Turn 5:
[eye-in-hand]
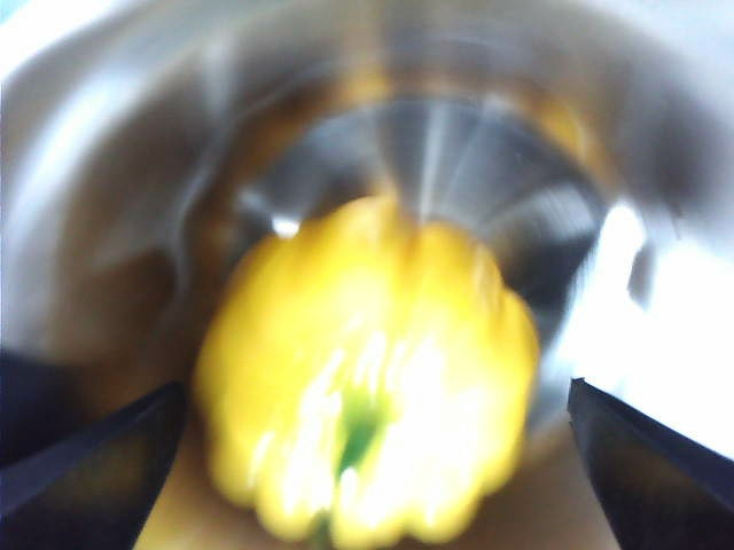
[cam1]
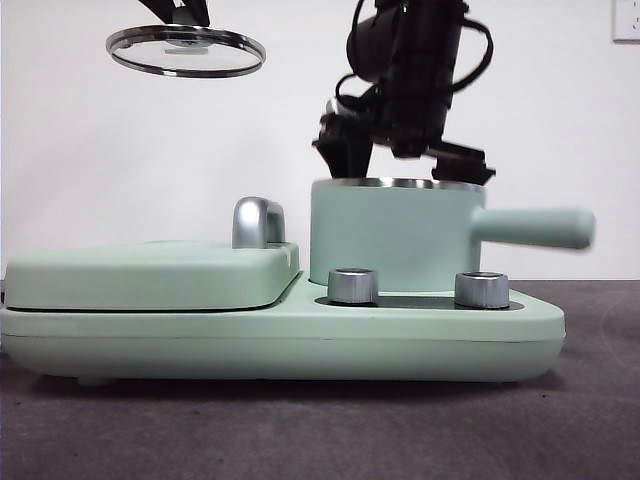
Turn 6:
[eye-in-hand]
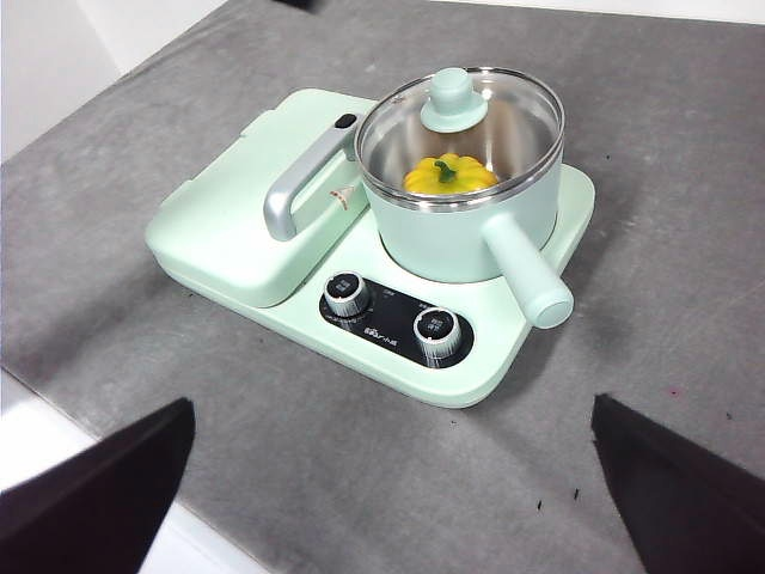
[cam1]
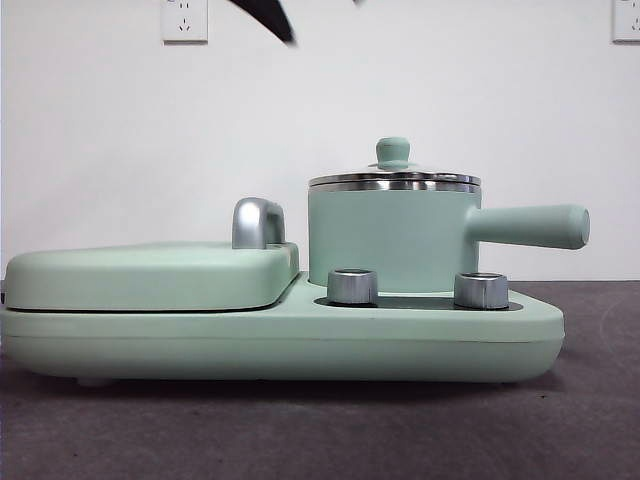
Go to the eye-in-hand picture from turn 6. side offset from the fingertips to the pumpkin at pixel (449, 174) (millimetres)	43 to the right
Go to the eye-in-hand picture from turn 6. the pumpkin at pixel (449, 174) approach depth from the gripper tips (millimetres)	300
